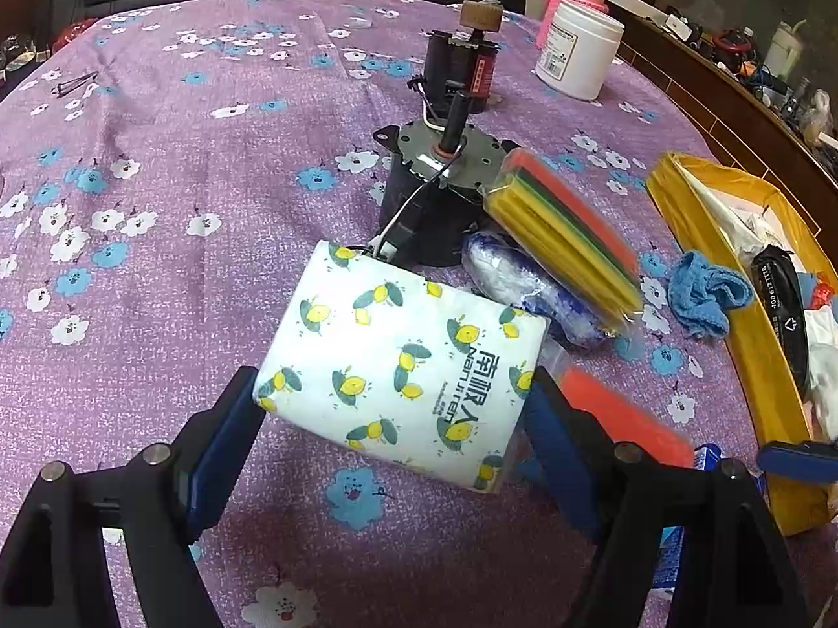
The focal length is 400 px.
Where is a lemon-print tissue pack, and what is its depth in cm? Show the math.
Position in the image: (410, 370)
Edges: (369, 454), (430, 282)
Apparent span = sqrt((430 - 369)^2 + (454 - 282)^2) = 182 px
Actual span ≈ 5.0 cm
Distance from the camera = focal length * actual span / apparent span = 400 * 5.0 / 182 = 11.0 cm
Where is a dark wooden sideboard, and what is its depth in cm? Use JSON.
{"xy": [708, 96], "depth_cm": 74.3}
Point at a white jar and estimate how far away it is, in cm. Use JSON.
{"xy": [582, 43], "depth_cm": 35.3}
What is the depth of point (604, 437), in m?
0.078
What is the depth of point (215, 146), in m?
0.237
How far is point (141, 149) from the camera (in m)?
0.223
